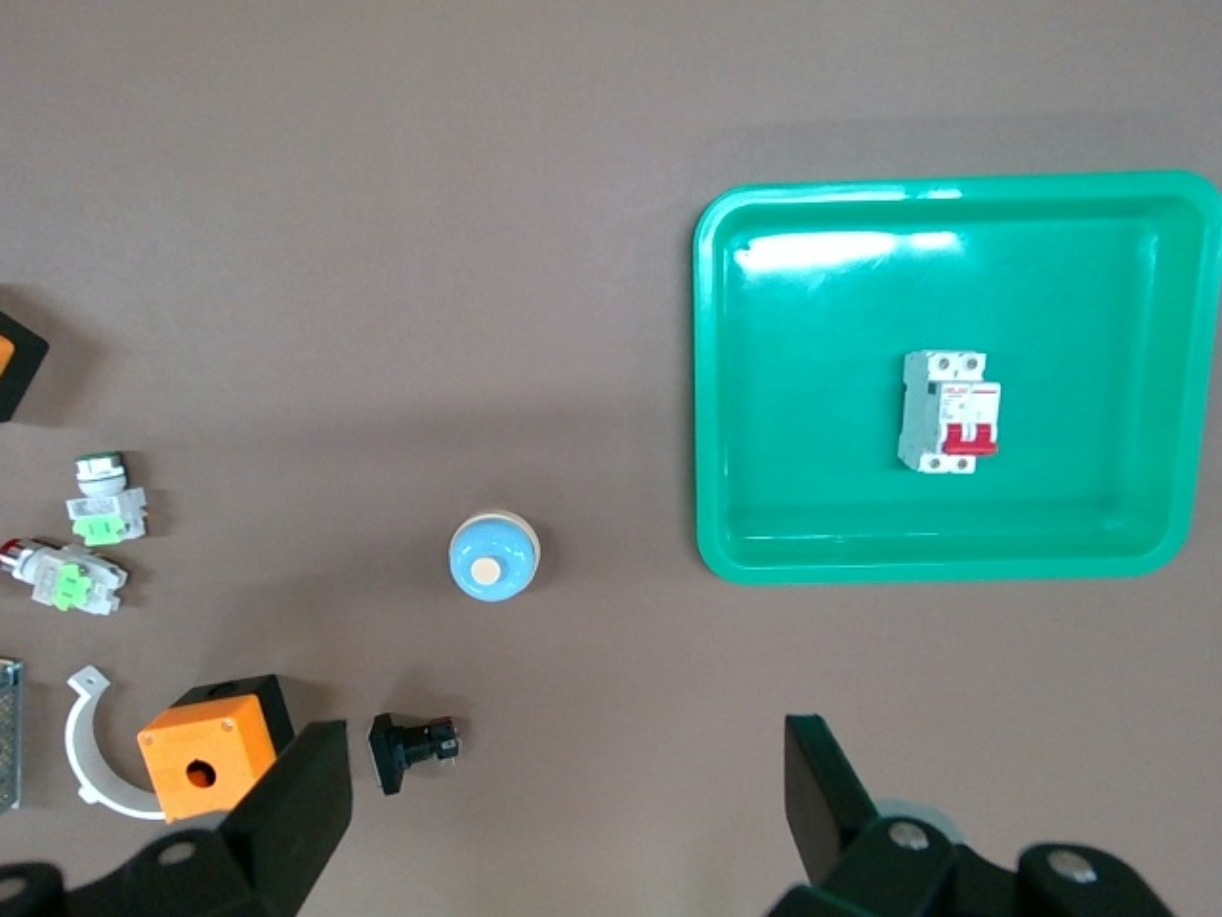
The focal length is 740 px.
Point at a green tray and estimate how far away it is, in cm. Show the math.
Pixel: (802, 383)
Opposite edges: (954, 179), (963, 580)
Span in pixels = √((963 − 954)² + (580 − 179)²) = 401 px
True span ≈ 26.6 cm
Distance = focal length × true span ÷ span in pixels = 740 × 26.6 ÷ 401 = 49.1 cm
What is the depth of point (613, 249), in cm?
49.8
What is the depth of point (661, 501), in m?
0.532
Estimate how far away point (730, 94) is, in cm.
47.6
